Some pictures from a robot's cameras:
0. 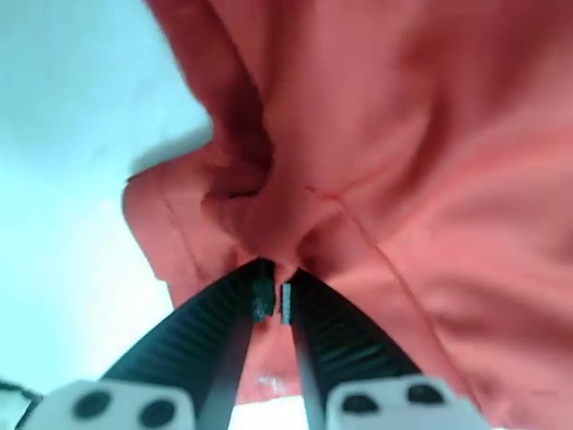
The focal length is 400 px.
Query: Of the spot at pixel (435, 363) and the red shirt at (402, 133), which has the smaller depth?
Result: the red shirt at (402, 133)
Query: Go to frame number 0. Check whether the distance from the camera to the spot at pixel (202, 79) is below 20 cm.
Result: yes
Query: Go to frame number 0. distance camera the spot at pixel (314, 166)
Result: 12.0 cm
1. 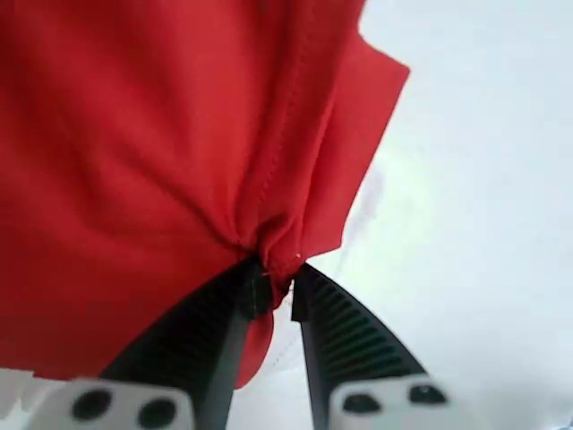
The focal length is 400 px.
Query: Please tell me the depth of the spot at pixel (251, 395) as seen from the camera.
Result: 19.6 cm
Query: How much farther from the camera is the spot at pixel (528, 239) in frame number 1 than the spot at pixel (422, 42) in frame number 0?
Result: 11.7 cm
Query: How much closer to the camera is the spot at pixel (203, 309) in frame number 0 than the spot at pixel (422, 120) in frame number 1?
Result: 9.4 cm
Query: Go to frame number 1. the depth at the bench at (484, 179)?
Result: 21.3 cm
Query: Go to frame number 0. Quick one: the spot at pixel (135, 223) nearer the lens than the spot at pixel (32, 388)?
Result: yes
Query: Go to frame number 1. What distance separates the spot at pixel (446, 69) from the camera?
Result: 20.1 cm
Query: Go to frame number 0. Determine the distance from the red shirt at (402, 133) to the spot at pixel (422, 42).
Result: 2.4 cm
